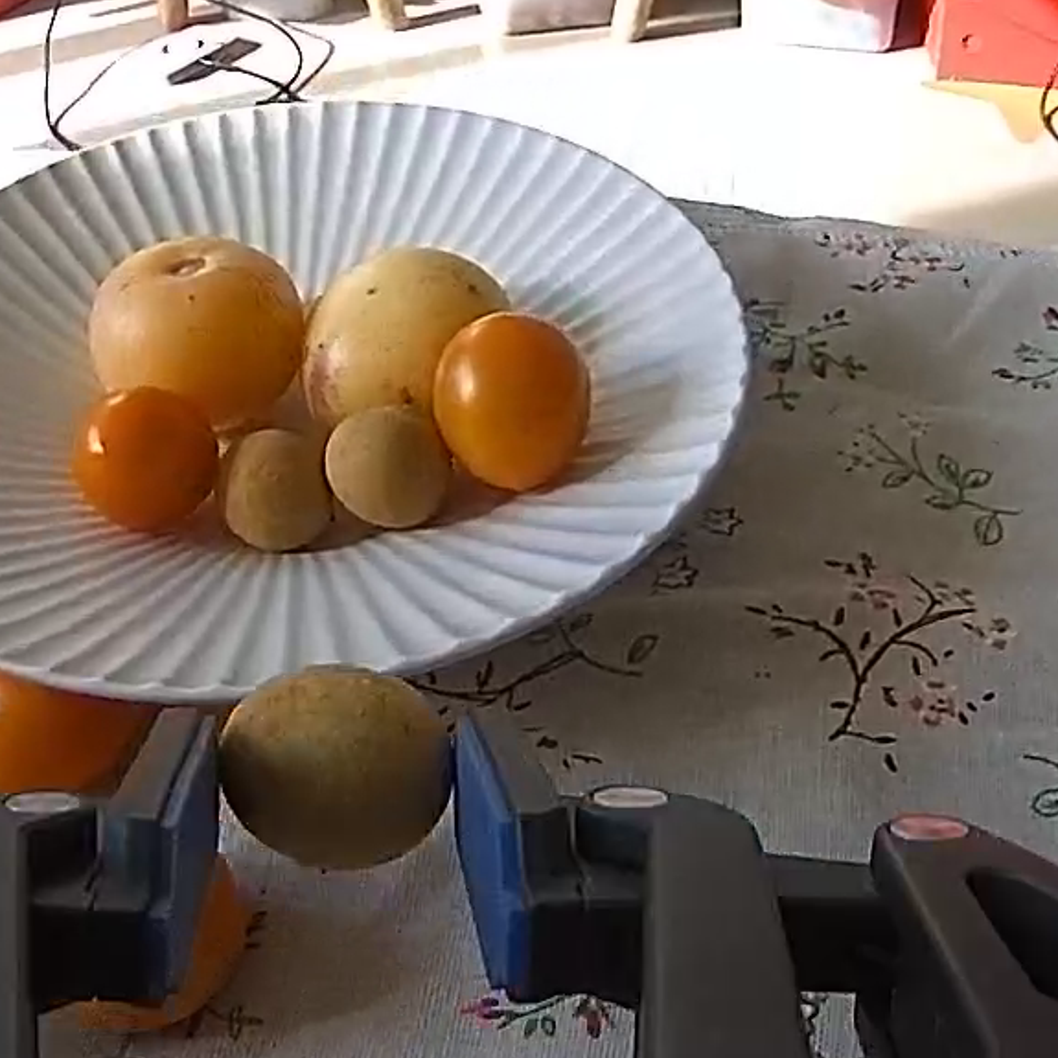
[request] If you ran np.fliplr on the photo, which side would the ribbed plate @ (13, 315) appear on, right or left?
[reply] right
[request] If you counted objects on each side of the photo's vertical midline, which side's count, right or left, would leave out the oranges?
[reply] right
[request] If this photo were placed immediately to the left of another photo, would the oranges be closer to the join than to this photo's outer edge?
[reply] no
